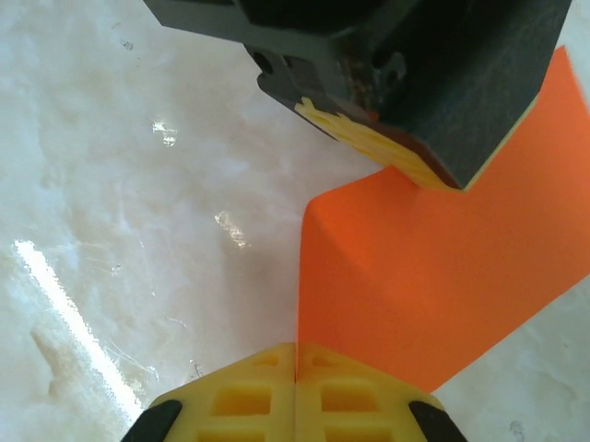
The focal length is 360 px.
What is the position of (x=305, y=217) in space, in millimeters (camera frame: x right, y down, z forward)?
(4, -3, 150)

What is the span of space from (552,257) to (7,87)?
9.39 inches

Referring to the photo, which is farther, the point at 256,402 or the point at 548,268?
the point at 548,268

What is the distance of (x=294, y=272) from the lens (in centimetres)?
14.7

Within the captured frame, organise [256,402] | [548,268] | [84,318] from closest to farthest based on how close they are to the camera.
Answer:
[256,402] → [84,318] → [548,268]

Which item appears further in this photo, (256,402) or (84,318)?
(84,318)

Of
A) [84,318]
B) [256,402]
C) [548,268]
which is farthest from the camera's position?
[548,268]

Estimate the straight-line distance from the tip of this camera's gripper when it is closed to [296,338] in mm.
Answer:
51

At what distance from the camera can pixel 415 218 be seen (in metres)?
0.154

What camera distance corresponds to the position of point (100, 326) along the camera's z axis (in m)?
0.136

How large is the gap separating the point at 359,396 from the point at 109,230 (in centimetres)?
11.5

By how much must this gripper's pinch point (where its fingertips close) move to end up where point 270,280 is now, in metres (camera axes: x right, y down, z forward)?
(-0.011, -0.013, 0.052)

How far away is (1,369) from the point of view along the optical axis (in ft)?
0.428

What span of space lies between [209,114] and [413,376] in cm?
13.6

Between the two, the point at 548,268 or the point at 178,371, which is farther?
the point at 548,268

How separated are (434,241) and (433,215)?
0.011 meters

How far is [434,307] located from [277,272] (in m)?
0.067

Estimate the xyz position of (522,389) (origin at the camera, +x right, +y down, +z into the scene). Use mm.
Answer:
(96, 70, 152)

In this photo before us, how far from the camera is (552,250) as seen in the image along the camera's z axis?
15.9cm

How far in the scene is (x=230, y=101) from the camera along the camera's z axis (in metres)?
0.152

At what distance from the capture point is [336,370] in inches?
2.93

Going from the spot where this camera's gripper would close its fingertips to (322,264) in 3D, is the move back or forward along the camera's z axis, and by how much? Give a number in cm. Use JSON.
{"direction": "forward", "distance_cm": 5.5}

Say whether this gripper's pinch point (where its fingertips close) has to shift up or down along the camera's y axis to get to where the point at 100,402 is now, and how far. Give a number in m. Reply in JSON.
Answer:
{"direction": "down", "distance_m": 0.031}

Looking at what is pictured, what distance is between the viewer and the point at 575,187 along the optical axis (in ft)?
0.533

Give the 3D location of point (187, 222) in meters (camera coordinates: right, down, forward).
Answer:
(-0.043, -0.001, 0.144)

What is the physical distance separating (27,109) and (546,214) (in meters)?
0.223

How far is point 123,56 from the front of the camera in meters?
0.149
